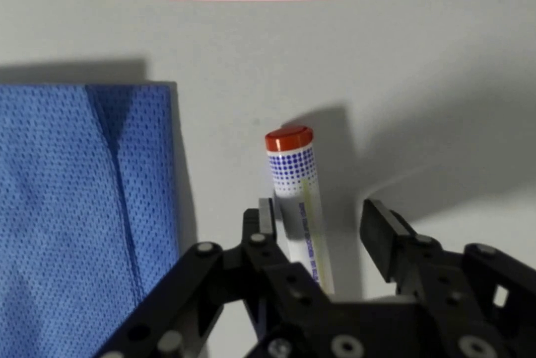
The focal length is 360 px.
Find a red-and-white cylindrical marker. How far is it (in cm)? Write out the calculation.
Pixel: (288, 140)
Endpoints: (282, 214), (320, 209)
Size in the image = sqrt((320 - 282)**2 + (214 - 209)**2) = 38 px
Actual size ~ 1.7 cm
Depth = focal length * actual size / size in the image = 360 * 1.7 / 38 = 16.1 cm
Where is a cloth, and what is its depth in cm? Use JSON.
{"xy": [59, 202], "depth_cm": 18.1}
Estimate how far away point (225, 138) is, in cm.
17.3
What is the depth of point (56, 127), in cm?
16.1
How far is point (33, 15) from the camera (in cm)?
16.1
